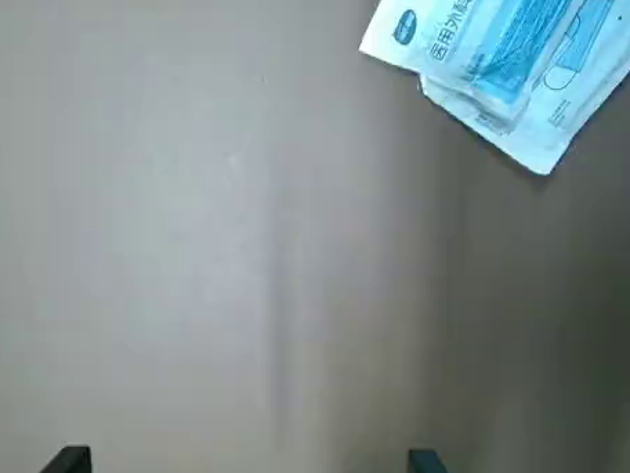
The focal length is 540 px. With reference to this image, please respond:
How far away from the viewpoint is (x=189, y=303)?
556mm

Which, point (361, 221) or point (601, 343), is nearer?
point (361, 221)

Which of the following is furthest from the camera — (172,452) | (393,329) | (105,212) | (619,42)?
(172,452)

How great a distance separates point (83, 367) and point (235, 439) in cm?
19.4

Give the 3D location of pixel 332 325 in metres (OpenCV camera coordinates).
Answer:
(0.018, 0.095, 0.563)

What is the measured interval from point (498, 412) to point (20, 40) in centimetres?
61.1

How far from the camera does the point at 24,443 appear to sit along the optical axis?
2.021 ft

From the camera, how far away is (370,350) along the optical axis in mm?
573

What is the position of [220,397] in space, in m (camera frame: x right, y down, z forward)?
(-0.108, 0.183, 0.592)

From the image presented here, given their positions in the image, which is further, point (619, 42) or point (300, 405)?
point (300, 405)

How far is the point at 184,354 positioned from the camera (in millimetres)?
575

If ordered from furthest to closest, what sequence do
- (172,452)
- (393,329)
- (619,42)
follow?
(172,452), (393,329), (619,42)

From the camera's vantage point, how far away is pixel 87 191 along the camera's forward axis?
52.0 cm

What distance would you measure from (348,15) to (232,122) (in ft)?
0.443

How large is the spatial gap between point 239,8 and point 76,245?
27.9 centimetres

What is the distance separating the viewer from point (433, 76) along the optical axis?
18.97 inches

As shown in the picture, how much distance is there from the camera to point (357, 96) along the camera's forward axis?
493 millimetres

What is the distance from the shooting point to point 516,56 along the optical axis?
1.541 feet

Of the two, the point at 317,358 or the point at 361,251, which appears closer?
the point at 361,251

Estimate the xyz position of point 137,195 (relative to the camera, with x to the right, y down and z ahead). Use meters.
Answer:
(-0.174, -0.040, 0.522)

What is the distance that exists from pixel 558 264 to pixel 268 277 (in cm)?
28.8

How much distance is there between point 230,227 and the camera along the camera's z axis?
0.531 metres

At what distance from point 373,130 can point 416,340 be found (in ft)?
0.734
